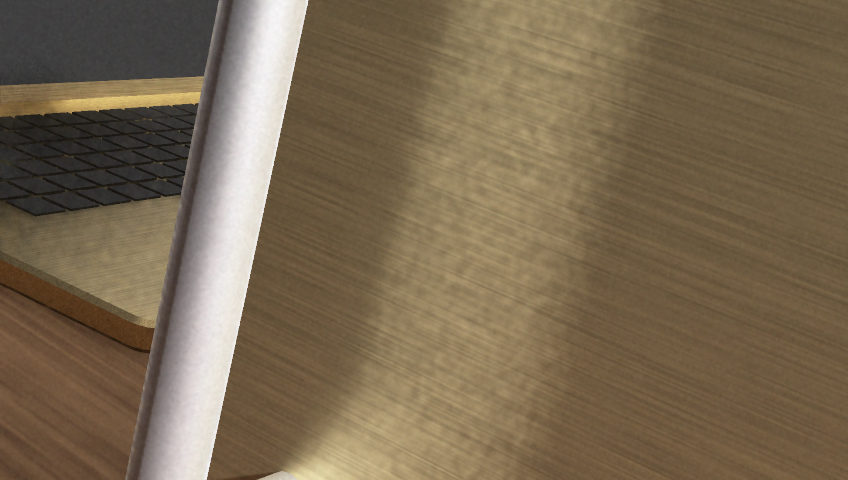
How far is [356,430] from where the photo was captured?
0.734 ft

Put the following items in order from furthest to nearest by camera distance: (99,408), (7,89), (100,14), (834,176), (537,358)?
(100,14), (7,89), (99,408), (537,358), (834,176)

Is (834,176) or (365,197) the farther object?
(365,197)

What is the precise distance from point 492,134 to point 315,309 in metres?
0.042

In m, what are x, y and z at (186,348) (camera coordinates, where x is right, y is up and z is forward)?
(-0.031, -0.014, 0.194)

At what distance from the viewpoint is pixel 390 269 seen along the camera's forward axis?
0.712 feet

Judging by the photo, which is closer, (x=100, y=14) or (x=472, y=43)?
(x=472, y=43)

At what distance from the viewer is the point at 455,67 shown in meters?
0.207

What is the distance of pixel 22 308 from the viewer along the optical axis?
507 mm

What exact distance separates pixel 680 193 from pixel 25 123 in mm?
545

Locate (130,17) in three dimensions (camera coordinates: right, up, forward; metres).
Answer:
(-0.157, 0.119, 0.788)

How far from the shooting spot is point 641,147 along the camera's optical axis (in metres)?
0.193

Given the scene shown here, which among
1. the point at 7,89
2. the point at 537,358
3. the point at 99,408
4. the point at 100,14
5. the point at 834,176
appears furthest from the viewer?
the point at 100,14

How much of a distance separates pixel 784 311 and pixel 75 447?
279mm

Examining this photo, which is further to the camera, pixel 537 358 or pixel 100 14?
pixel 100 14

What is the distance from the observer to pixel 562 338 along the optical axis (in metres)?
0.202

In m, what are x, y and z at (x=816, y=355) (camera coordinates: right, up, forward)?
(0.049, -0.014, 0.183)

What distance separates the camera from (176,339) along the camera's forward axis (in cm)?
19.4

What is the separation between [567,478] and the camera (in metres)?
0.204

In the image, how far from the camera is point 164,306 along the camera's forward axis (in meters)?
0.195

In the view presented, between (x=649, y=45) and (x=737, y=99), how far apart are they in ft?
0.046

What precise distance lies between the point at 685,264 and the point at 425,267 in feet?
0.133
